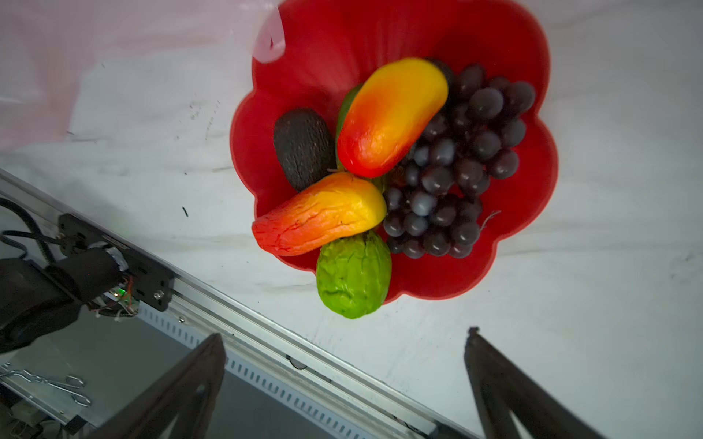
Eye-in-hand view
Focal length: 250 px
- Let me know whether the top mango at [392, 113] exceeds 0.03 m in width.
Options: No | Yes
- Yes
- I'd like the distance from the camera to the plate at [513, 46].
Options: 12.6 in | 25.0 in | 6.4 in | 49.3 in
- 6.4 in
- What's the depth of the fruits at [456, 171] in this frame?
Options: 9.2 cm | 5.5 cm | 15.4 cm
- 15.4 cm
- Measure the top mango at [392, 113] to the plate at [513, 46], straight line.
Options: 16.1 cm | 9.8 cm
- 9.8 cm
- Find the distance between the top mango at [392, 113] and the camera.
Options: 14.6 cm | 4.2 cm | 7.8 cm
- 14.6 cm
